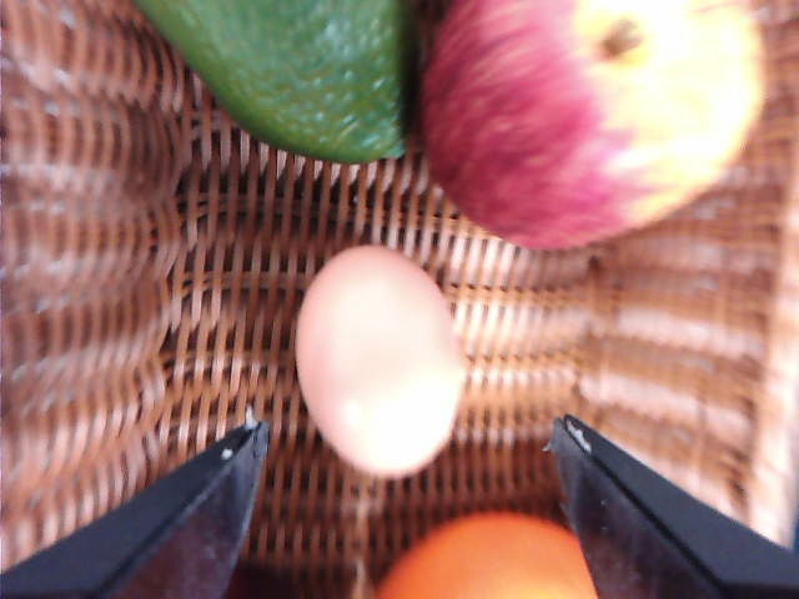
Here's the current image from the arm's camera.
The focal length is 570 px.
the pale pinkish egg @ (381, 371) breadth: 4.2 centimetres
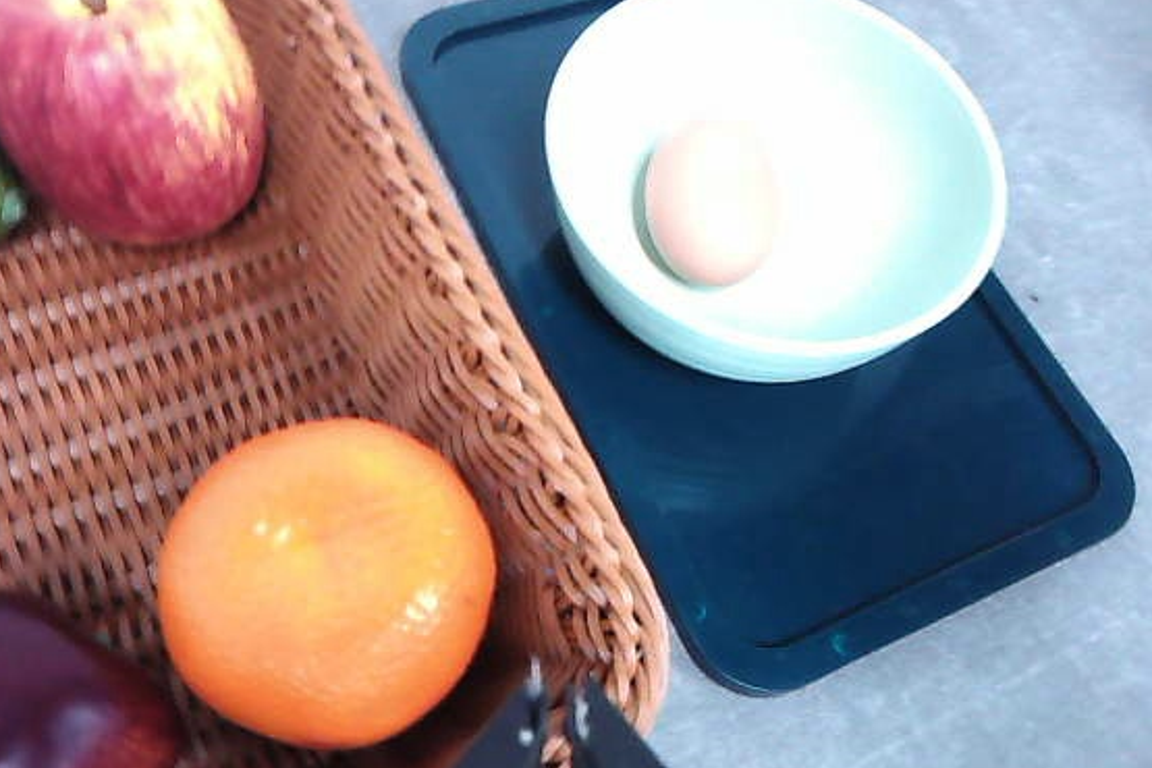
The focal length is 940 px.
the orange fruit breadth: 7.4 centimetres
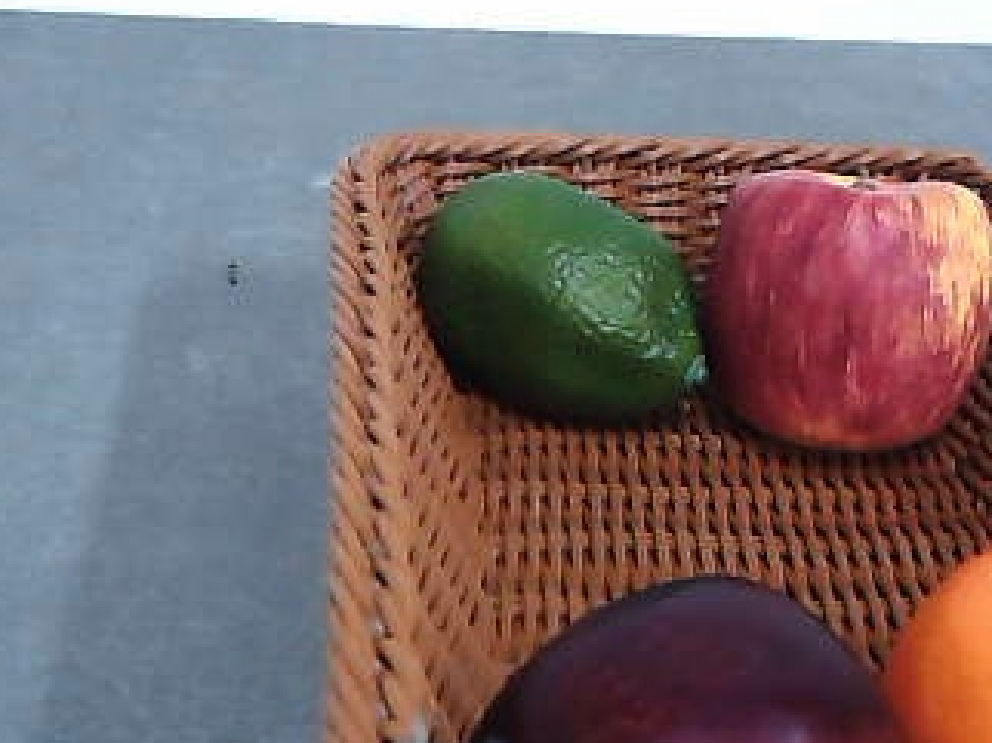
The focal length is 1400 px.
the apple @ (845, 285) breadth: 6.9 centimetres
